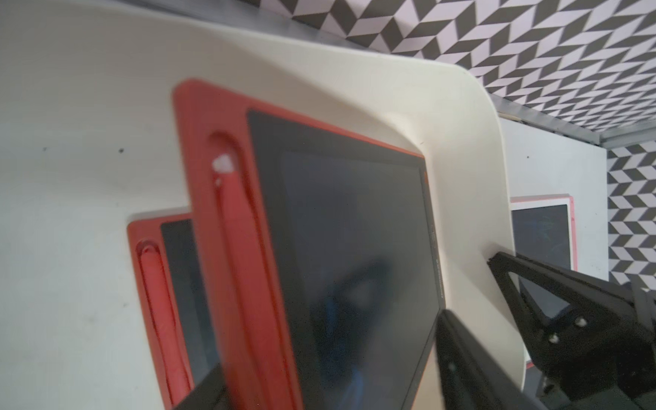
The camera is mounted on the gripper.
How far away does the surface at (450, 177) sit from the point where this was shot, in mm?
Roughly 238 millimetres from the viewpoint.
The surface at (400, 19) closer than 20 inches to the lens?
Yes.
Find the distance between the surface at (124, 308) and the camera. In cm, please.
Looks like 14.6 centimetres.
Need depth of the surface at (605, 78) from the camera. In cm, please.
33.0 centimetres, roughly.
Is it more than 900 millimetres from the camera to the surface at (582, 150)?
No.
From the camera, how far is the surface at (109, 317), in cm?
14.2 centimetres.
